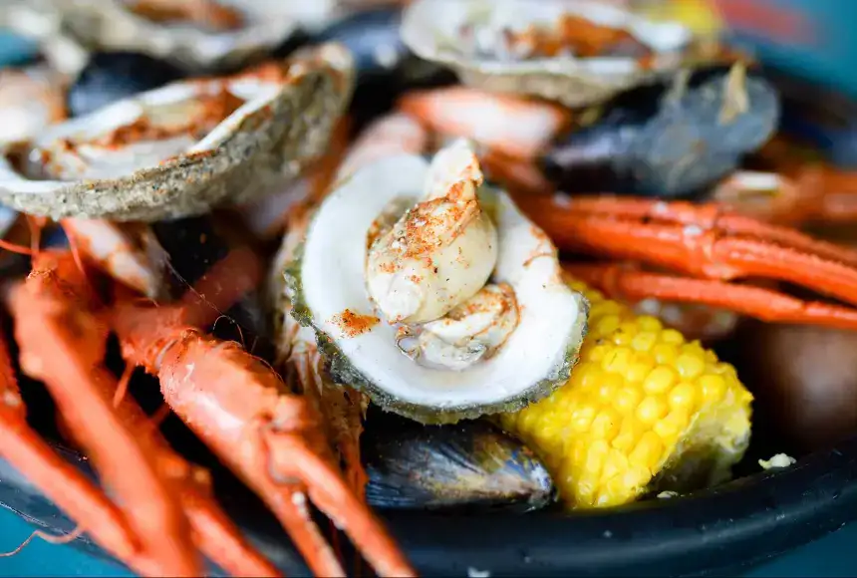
checking depth order, the oyster on half shell located at 434,291 or the black mussel shell located at 667,139 nearer the camera? The oyster on half shell, it seems.
Depth check: which is nearer the camera, the spot at pixel 321,92 or the corn on the cob located at 636,414? The corn on the cob located at 636,414 is closer.
Quick one: depth of the spot at pixel 383,93? Round it. Looks like 35 centimeters.
